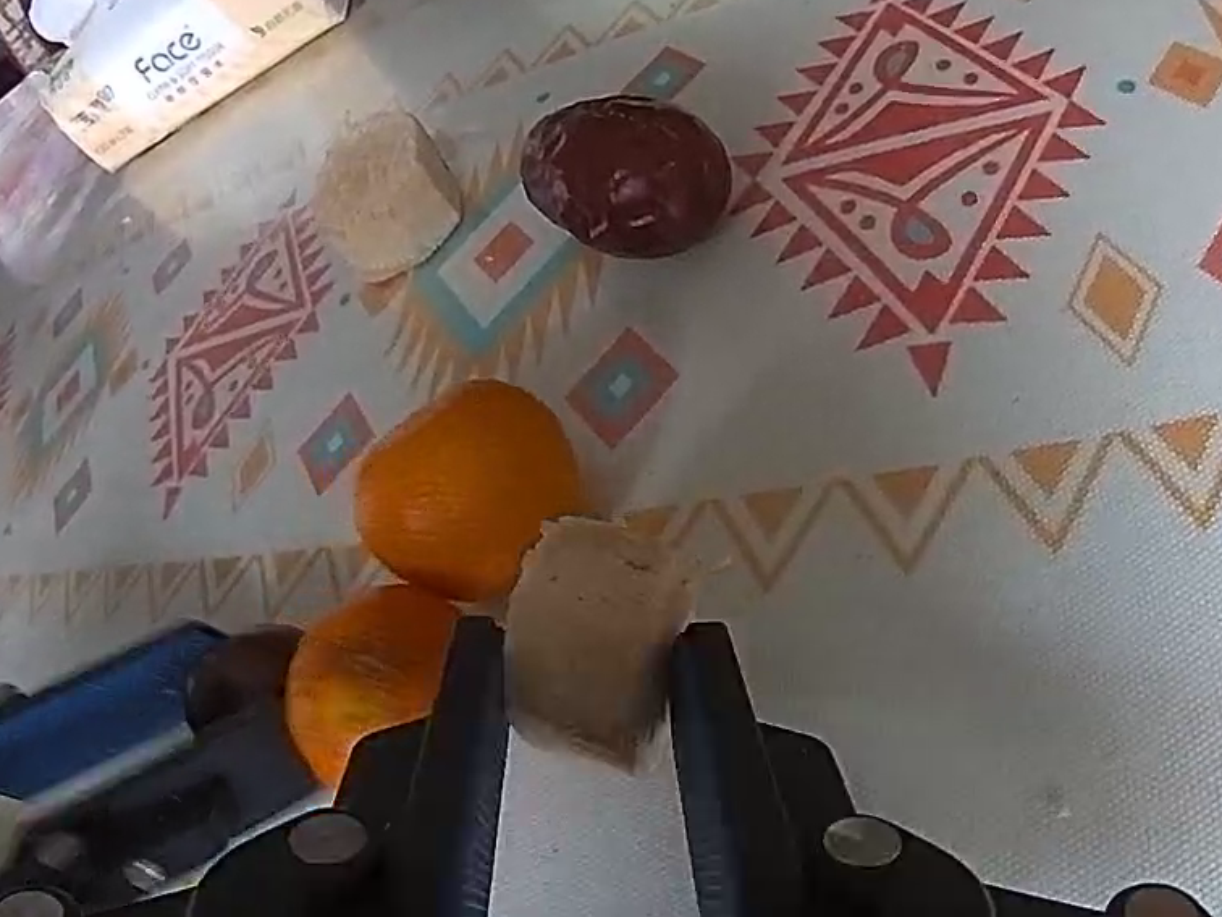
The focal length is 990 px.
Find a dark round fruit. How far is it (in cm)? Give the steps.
Pixel: (623, 175)
Edges: (607, 252), (645, 98)
Apparent size = √((645 - 607)² + (252 - 98)²) = 159 px
Real size ≈ 3.0 cm
Depth = focal length × real size / apparent size = 990 × 3.0 / 159 = 18.7 cm
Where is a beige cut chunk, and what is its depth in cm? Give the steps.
Pixel: (595, 620)
Edges: (561, 742), (623, 528)
Apparent size = √((623 - 561)² + (742 - 528)²) = 223 px
Real size ≈ 2.8 cm
Depth = focal length × real size / apparent size = 990 × 2.8 / 223 = 12.4 cm
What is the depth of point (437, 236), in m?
0.232
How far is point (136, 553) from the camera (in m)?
0.233
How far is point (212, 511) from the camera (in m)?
0.224
